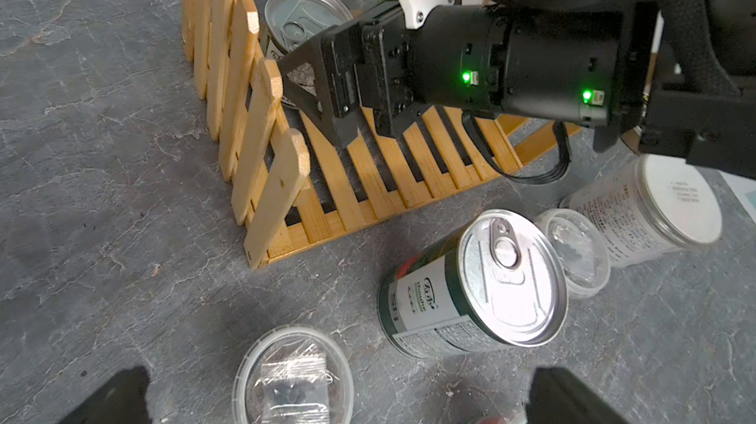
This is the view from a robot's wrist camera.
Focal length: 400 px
Input: What's the spatial distance between the white-lidded jar at x=650, y=207 and the tin can at x=478, y=294? In centimetres, please. Return JSON.
Output: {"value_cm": 21.9}
Input: Which is more close to camera, the tin can at x=478, y=294 or the white-lidded jar at x=650, y=207? Return JSON.
Output: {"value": "tin can"}
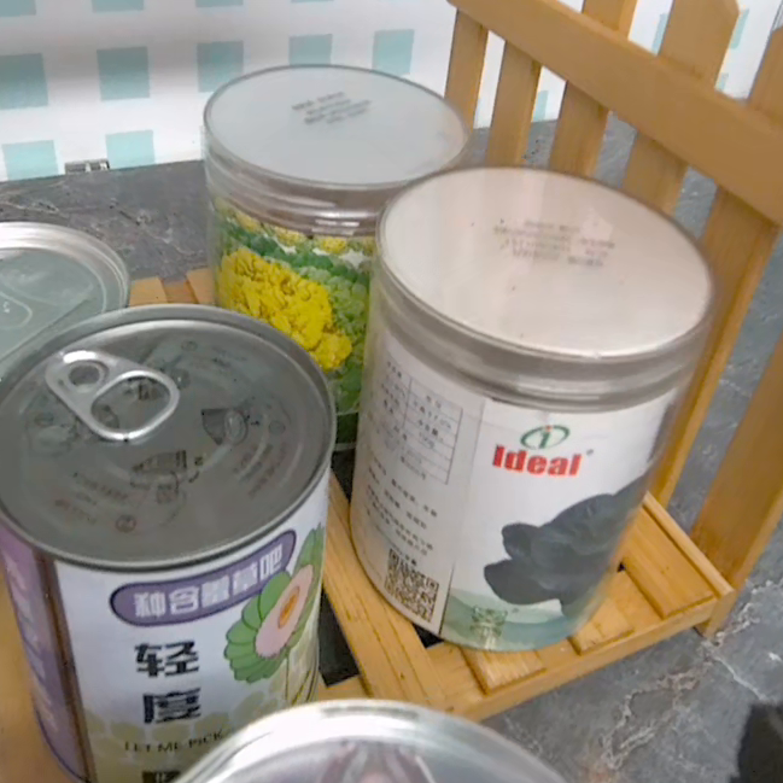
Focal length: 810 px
Input: What's the spatial distance between the white-lidded jar at x=541, y=285 and the flower-label tin can at x=155, y=436? In centimetres, please. Return JSON.
Output: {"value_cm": 9.3}
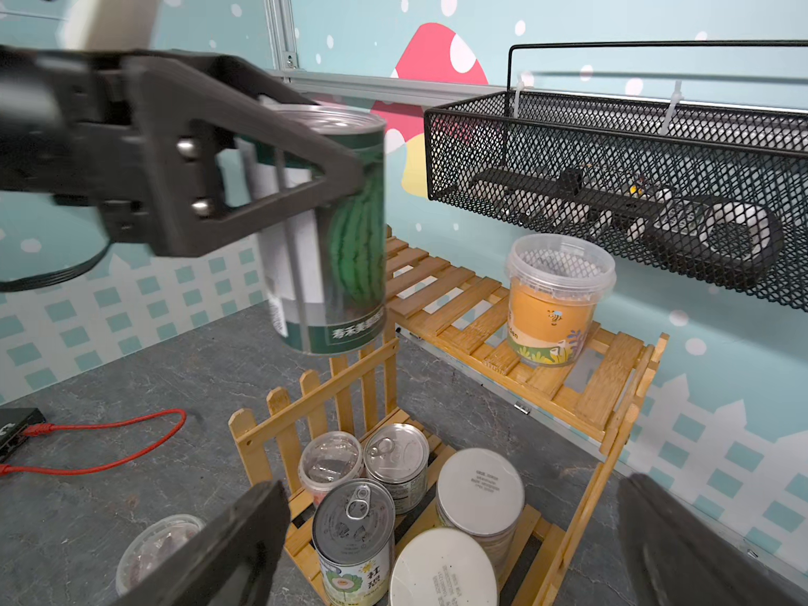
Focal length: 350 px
Input: What's the spatial distance between the white-lidded jar at x=442, y=593 and the green can at x=323, y=251? In centimetres, please. Return JSON.
Output: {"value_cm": 25.6}
